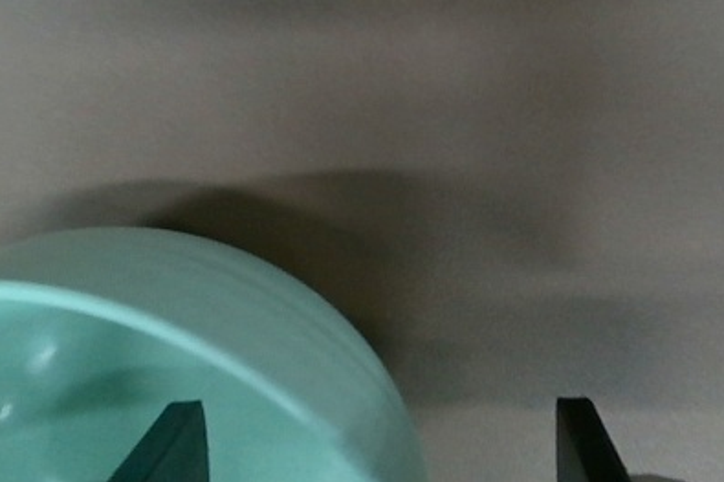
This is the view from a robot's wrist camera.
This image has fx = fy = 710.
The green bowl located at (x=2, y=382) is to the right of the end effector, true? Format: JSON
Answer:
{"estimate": false}
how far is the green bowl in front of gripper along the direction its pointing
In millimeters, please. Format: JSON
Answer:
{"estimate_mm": 18}
